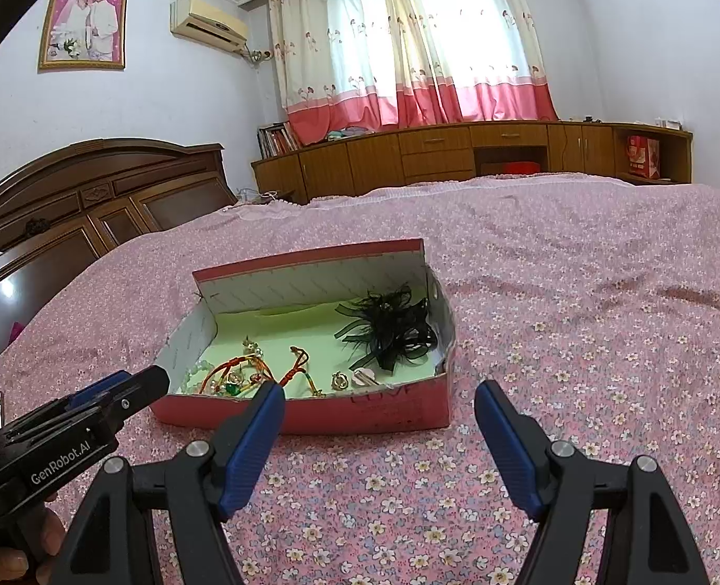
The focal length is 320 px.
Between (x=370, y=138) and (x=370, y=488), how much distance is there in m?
2.301

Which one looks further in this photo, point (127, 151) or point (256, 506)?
point (127, 151)

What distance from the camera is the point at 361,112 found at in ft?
7.444

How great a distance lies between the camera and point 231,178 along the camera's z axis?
80.88 inches

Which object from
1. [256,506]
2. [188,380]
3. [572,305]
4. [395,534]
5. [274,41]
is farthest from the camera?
[274,41]

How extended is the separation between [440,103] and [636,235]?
7.495 feet

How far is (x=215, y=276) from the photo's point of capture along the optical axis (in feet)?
1.152

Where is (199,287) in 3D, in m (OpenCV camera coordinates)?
(-0.198, -0.007, 0.360)

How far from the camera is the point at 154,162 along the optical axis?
128.3 centimetres

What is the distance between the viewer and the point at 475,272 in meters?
0.391

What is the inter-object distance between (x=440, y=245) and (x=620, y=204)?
35.4 centimetres

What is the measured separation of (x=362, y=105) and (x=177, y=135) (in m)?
1.444

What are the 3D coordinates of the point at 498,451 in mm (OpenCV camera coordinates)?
(40, 46, 79)

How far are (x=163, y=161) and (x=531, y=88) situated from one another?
2.659 m

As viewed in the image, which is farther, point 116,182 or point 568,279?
point 116,182

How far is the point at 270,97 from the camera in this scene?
7.706 ft

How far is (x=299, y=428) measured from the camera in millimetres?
218

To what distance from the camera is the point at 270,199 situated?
1.906m

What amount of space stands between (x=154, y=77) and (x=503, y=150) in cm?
237.1

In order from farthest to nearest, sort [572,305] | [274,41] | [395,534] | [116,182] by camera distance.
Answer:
[274,41] > [116,182] > [572,305] > [395,534]

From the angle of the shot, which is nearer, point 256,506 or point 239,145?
point 256,506

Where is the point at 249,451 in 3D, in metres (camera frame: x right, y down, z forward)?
(-0.030, 0.042, 0.076)

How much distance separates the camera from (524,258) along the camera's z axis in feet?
1.264
